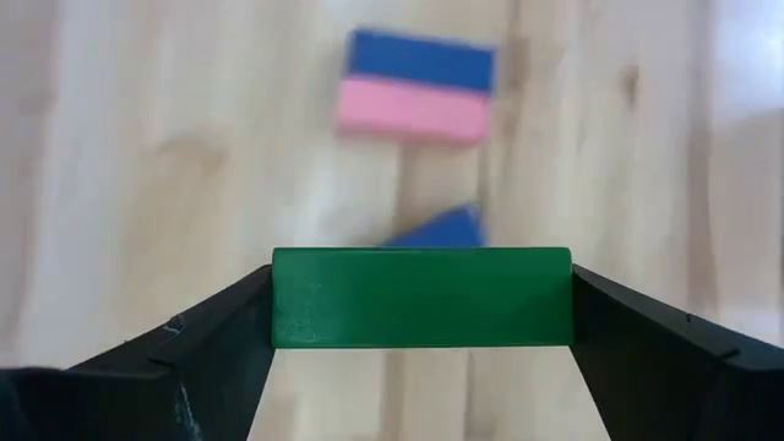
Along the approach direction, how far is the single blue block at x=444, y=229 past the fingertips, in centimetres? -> 8.6 cm.
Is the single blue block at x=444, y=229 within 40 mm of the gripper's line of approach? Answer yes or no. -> Yes.
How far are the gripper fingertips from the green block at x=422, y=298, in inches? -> 0.7 in.
